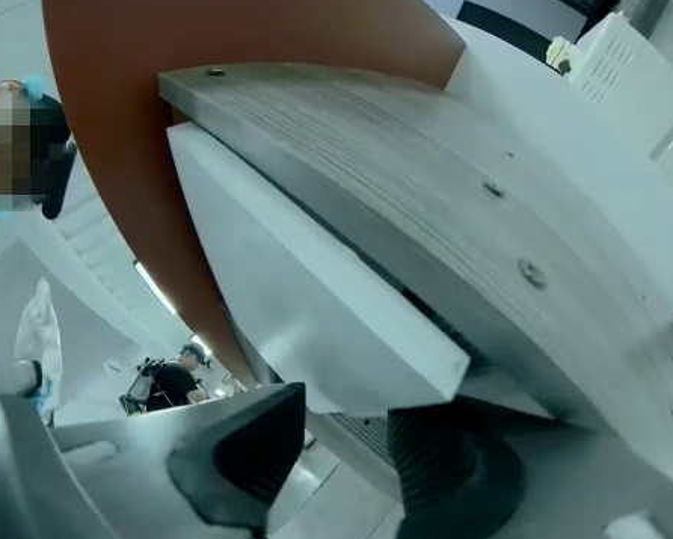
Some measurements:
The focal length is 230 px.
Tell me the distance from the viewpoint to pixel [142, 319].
around 267.8 centimetres

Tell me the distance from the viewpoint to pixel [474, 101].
around 27.4 centimetres

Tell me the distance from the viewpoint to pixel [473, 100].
around 27.4 centimetres

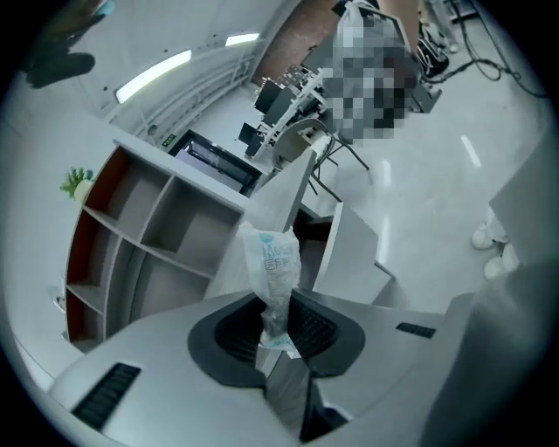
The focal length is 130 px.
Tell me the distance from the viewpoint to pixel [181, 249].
around 45.2 centimetres

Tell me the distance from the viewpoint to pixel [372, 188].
around 93.0 centimetres

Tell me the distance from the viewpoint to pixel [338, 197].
around 112.4 centimetres

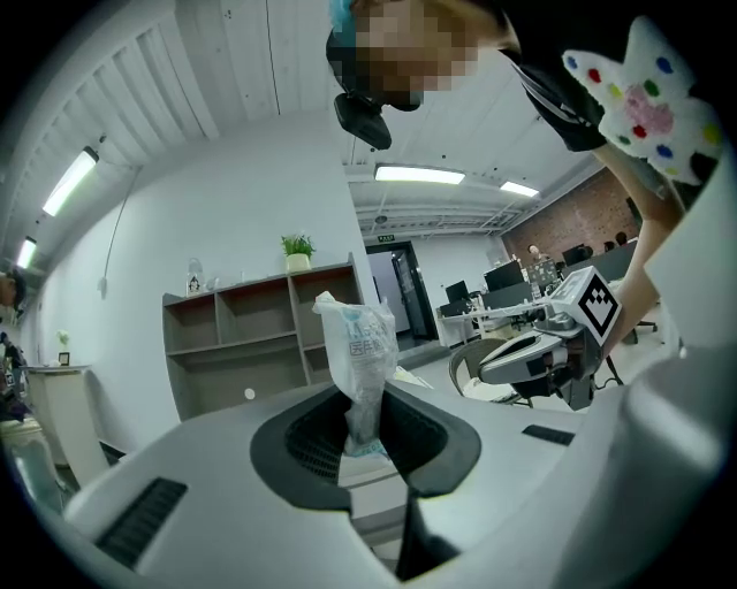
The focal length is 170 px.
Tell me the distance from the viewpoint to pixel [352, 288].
around 78.4 centimetres

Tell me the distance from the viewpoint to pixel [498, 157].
around 192.4 centimetres

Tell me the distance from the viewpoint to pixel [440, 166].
around 212.3 centimetres

